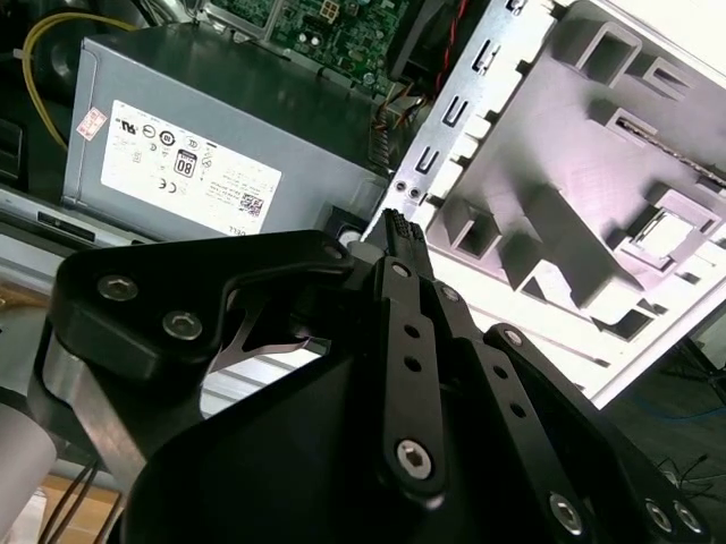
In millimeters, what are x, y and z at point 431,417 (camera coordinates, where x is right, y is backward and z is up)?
(11, -73, -24)

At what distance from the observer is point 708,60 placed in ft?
1.02

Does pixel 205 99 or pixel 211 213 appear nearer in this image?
pixel 205 99

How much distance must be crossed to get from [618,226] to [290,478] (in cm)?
39.8

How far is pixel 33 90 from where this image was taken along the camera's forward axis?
0.25 m

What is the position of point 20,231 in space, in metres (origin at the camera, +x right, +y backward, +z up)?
(-0.166, -0.216, 0.018)

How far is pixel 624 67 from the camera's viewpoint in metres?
0.28

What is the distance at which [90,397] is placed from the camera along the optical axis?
2.89 inches

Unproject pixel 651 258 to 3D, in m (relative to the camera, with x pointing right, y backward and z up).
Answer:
(0.251, -0.385, 0.009)

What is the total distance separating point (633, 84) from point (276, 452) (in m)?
0.37

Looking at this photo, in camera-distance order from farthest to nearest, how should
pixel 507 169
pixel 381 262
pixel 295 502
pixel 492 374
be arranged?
pixel 507 169, pixel 381 262, pixel 492 374, pixel 295 502

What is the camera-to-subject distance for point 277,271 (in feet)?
0.33

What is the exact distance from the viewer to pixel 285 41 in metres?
0.30

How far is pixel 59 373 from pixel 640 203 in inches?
16.26

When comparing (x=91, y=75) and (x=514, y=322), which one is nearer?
(x=91, y=75)

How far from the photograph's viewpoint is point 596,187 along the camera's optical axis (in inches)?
14.30

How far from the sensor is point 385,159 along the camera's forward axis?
225 mm

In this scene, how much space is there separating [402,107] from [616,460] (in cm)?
24.7

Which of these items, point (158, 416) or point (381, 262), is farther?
point (381, 262)

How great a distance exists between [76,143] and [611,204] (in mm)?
377

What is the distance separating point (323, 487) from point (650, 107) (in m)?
0.38

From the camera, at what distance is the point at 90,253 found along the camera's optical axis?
0.260ft

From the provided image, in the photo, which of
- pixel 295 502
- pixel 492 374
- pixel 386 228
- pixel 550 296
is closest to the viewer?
pixel 295 502
